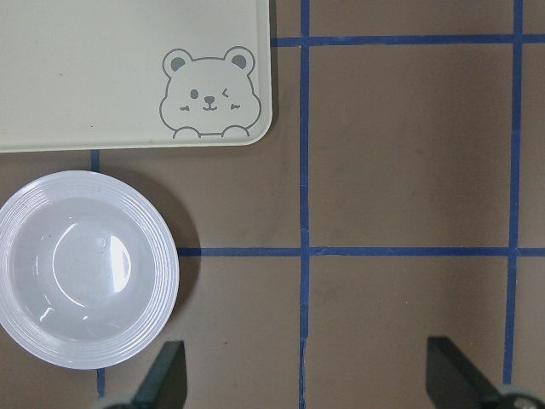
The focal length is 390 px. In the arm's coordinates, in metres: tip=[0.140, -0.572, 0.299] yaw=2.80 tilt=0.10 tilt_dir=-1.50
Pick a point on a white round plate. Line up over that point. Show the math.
White round plate: pixel (89, 270)
Spot straight below the gripper: (296, 254)
Gap right in the picture ≈ -0.243 m
Gap up in the picture ≈ -0.015 m
Picture right, in the arm's axes = (cos(yaw), sin(yaw)) = (cos(2.80), sin(2.80)) = (-0.942, 0.335)
Picture up, in the arm's axes = (-sin(yaw), cos(yaw)) = (-0.335, -0.942)
Move = gap right · picture right + gap up · picture up = -0.243 · (-0.942, 0.335) + (-0.015) · (-0.335, -0.942) = (0.234, -0.067) m
Target = tip + move = (0.140, -0.572) + (0.234, -0.067) = (0.374, -0.639) m
Distance to move = √(0.234² + (-0.067)²) = 0.243 m
Already lined up (within 0.02 m)? 0.243 ≥ 0.02, so no
